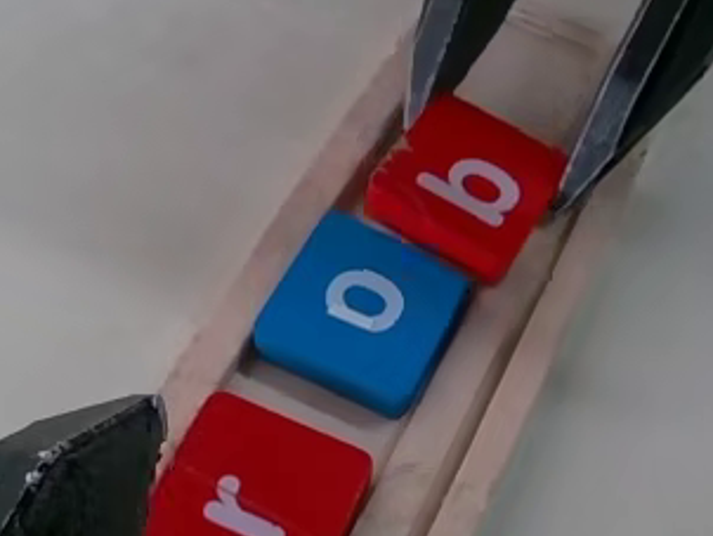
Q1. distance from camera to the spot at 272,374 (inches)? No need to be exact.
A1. Approximately 7 inches.

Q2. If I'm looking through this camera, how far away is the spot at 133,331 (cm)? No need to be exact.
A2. 17 centimetres or so.

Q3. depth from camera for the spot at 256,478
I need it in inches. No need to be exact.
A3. It's roughly 6 inches from the lens.

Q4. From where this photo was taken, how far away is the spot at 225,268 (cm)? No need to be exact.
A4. Somewhere near 18 centimetres.

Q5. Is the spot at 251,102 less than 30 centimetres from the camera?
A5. Yes

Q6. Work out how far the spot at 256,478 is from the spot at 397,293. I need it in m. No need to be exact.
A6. Somewhere around 0.04 metres.

